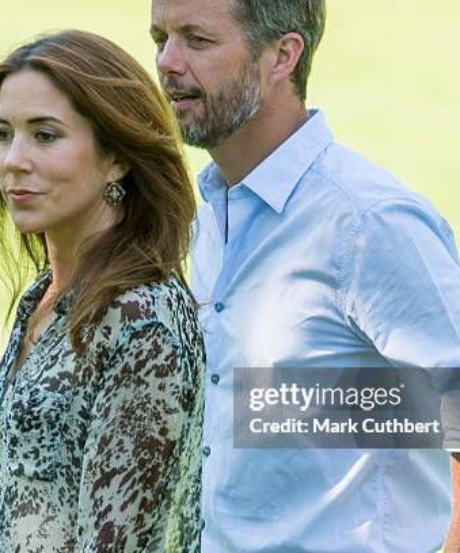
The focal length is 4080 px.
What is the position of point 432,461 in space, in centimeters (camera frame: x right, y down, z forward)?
(39, 36, 786)

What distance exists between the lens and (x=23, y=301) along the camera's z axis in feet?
22.1

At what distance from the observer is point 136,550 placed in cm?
600

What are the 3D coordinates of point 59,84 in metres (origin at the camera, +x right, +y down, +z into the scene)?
(-0.27, -0.30, 6.37)

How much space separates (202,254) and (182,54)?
1.38 ft

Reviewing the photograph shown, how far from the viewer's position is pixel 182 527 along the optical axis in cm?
630

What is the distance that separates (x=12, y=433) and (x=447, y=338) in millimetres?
1505

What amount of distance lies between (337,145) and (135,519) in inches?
87.7

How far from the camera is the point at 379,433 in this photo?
25.5 ft

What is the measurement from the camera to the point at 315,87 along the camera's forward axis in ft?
121

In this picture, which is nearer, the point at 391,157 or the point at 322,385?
the point at 322,385

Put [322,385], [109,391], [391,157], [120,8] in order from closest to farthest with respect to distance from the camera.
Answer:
[109,391], [322,385], [391,157], [120,8]

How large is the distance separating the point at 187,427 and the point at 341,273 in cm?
146

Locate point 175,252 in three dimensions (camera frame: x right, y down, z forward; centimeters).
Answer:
(-8, -4, 636)

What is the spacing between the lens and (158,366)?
6.02 metres

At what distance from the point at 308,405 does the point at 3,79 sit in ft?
4.26

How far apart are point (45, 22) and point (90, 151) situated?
3327 centimetres

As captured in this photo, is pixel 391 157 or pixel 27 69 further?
pixel 391 157

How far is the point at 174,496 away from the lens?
6.22 metres

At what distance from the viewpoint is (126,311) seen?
6.09m

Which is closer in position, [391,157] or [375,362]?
[375,362]

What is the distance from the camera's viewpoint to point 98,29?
126 ft

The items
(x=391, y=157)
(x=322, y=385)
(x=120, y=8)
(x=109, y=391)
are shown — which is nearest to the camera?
(x=109, y=391)
